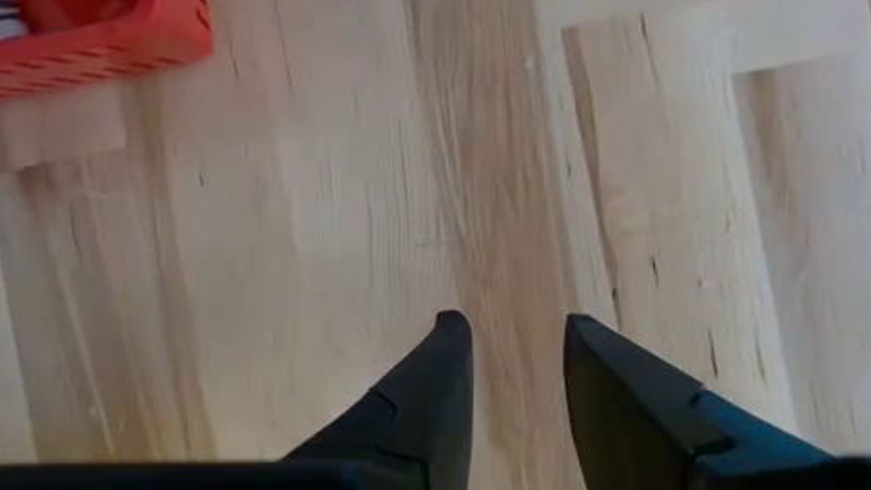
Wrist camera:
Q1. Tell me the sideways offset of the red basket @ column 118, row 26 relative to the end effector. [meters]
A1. left by 0.080 m

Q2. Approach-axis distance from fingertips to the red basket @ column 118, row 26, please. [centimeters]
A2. 2.6 cm

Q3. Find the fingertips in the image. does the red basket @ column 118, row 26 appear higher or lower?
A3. higher

